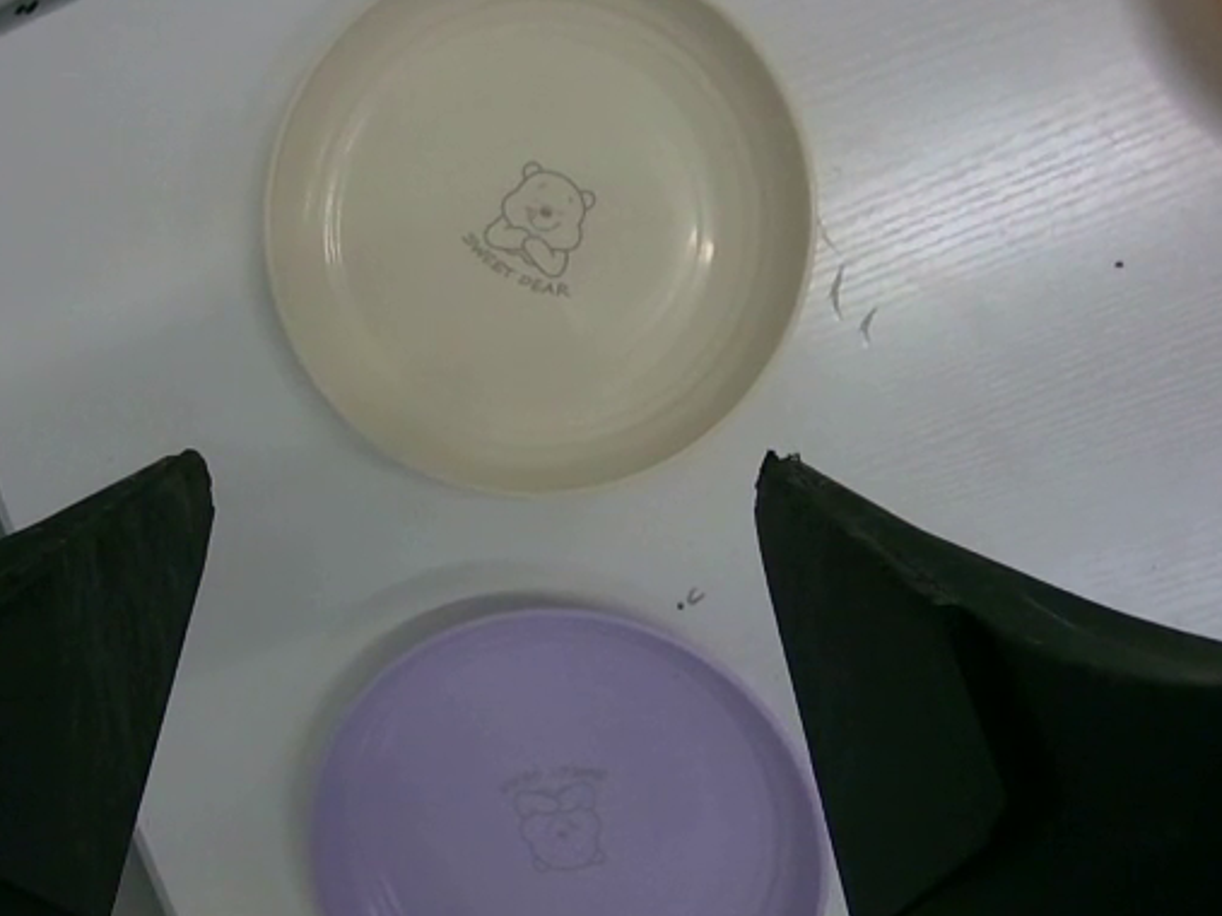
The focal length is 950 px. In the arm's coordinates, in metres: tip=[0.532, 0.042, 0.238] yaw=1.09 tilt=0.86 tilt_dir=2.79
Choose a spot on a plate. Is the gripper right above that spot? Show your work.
Plate: pixel (543, 189)
Going straight down, the gripper lands at: (583, 398)
Error right in the picture ~ -0.014 m
Error up in the picture ~ 0.078 m
Picture right, in the arm's axes = (cos(yaw), sin(yaw)) = (cos(1.09), sin(1.09)) = (0.462, 0.887)
Picture up, in the arm's axes = (-sin(yaw), cos(yaw)) = (-0.887, 0.462)
Move = error right * picture right + error up * picture up = -0.014 * (0.462, 0.887) + 0.078 * (-0.887, 0.462) = (-0.076, 0.024) m
Target = tip + move = (0.532, 0.042) + (-0.076, 0.024) = (0.456, 0.066) m
Distance to move = sqrt((-0.076)**2 + 0.024**2) = 0.080 m
Lined up (within 0.02 m)? 0.080 >= 0.02, so no
